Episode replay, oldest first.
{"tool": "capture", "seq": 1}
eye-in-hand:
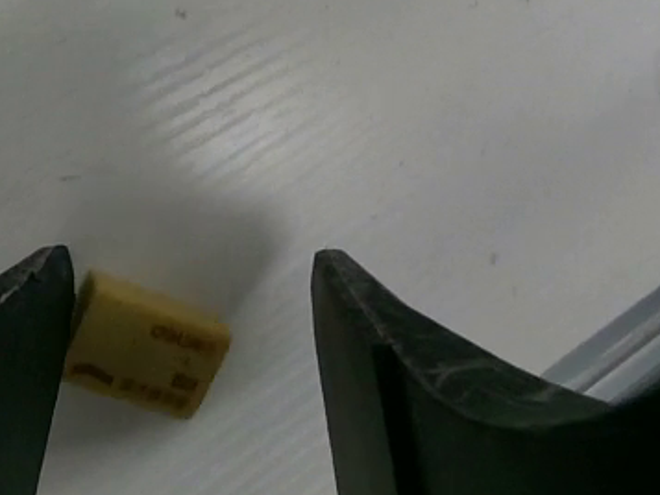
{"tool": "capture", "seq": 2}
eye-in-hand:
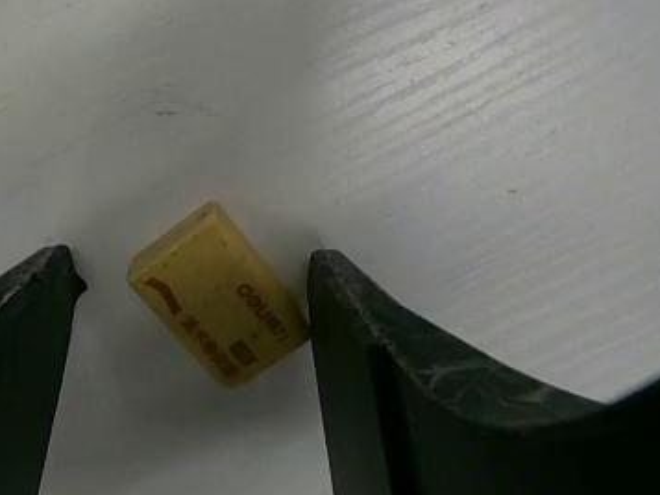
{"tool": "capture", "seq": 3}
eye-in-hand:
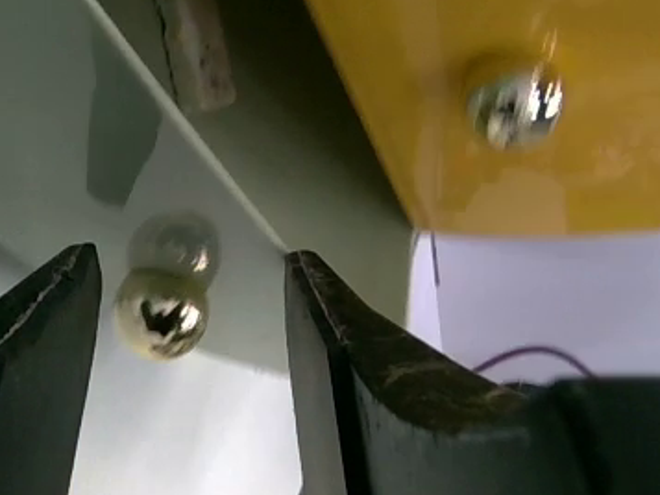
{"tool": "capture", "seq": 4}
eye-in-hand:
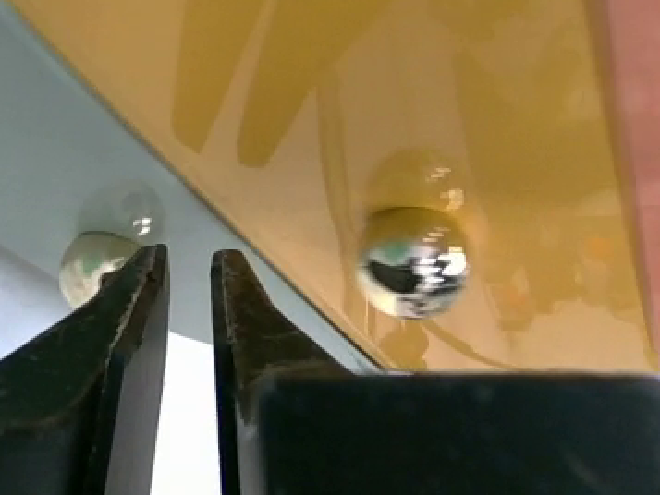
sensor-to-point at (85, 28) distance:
10.9 cm
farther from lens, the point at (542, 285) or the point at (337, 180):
The point at (542, 285)
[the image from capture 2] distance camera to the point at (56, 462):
16.2 cm
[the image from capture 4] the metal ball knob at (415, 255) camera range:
13.8 cm
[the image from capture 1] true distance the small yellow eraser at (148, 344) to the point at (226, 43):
6.6 cm
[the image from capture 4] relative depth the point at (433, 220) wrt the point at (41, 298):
-9.7 cm
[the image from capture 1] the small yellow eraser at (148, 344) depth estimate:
15.2 cm
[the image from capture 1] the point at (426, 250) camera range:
18.7 cm
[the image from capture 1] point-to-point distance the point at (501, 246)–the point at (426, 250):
2.3 cm
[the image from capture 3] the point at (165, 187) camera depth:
13.7 cm
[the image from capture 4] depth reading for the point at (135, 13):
10.6 cm
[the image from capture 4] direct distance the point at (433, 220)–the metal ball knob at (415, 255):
0.7 cm
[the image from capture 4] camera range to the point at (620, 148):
12.3 cm
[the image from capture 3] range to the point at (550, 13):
16.8 cm
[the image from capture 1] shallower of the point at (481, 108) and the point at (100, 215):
The point at (100, 215)
